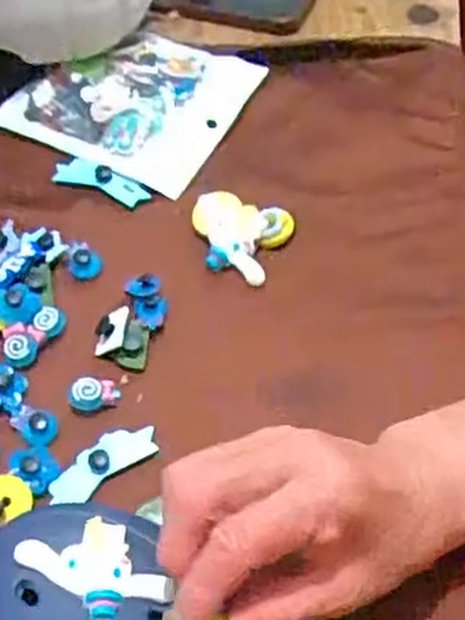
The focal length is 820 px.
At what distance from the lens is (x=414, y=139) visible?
514mm

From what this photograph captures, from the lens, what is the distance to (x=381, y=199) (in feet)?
1.61

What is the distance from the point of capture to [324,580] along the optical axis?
0.945ft

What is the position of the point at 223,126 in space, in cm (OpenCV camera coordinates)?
(-0.6, -11.5, 53.6)

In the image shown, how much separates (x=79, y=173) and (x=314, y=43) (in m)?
0.18

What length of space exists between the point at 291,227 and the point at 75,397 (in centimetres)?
15.6

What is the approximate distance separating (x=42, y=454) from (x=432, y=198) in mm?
267

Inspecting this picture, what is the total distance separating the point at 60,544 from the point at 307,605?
10.1 cm

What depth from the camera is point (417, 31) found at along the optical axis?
0.58 m

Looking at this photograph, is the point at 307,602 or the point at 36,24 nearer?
the point at 307,602

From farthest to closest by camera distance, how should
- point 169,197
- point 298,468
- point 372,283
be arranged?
point 169,197 → point 372,283 → point 298,468

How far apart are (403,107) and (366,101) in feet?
0.08

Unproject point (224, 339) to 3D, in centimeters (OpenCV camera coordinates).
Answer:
(-0.5, 1.8, 48.3)

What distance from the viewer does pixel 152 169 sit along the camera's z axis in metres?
0.52

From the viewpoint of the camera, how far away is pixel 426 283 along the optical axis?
0.46 m

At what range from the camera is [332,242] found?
47.5cm

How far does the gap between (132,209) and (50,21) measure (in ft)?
0.43

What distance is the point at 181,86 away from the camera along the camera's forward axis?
0.54 metres

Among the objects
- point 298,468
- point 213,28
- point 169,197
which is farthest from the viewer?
point 213,28

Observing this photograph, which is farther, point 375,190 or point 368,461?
point 375,190

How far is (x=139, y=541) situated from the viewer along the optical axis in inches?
12.48

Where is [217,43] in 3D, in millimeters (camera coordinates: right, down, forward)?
(-10, -176, 573)

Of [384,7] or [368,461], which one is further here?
[384,7]
